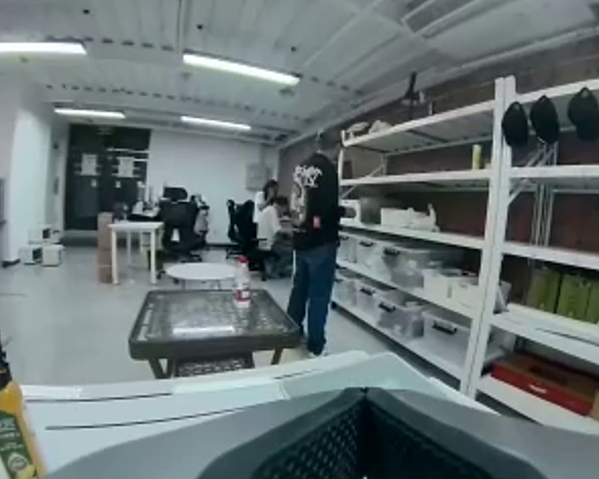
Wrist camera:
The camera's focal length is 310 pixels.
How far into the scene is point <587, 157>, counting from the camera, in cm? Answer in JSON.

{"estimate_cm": 141.2}

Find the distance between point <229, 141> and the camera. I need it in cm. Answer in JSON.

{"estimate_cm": 628.1}

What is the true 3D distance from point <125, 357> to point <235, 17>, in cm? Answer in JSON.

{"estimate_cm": 313.7}

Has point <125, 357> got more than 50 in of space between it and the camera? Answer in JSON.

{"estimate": true}

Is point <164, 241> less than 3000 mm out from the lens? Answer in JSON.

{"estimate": false}

